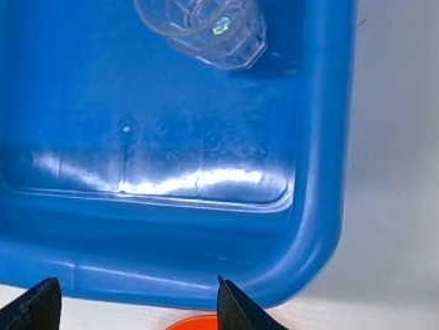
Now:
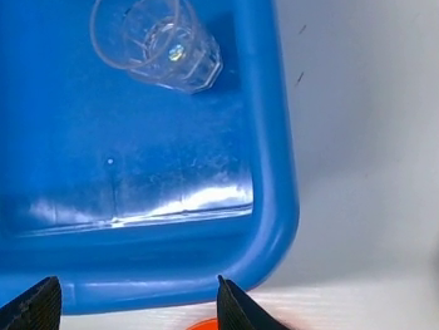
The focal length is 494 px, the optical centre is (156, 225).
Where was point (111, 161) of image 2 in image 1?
[127, 129]
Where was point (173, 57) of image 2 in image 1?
[218, 30]
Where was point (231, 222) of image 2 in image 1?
[251, 219]
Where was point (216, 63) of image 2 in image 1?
[261, 43]
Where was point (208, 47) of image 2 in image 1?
[257, 24]
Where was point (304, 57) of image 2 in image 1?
[358, 52]
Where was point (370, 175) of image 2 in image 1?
[406, 193]
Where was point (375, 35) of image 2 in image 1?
out of view
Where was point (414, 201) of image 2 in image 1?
out of view
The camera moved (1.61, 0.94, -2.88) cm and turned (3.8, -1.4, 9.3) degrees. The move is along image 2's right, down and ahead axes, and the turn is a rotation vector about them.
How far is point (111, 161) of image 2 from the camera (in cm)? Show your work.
In image 1: (127, 129)
Lens distortion: small
Without the rotation = (127, 129) rotated by (-3.8, 1.4, -9.3) degrees = (127, 167)
Parallax in x = 127 - 111 = 16 px
Pixels from centre = 127 - 156 = -29 px
Depth = (focal length * move right - pixels from centre * move ahead) / parallax = (494 * 1.61 - (-29) * (-2.88)) / 16 = (795.34 - 83.52) / 16 = 711.82 / 16 = 44.5 cm
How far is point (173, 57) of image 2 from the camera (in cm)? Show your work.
In image 1: (218, 30)
Lens distortion: small
Without the rotation = (218, 30) rotated by (-3.8, 1.4, -9.3) degrees = (200, 58)
Parallax in x = 200 - 173 = 27 px
Pixels from centre = 200 - 156 = 44 px
Depth = (focal length * move right - pixels from centre * move ahead) / parallax = (494 * 1.61 - 44 * (-2.88)) / 27 = (795.34 - (-126.72)) / 27 = 922.06 / 27 = 34.2 cm
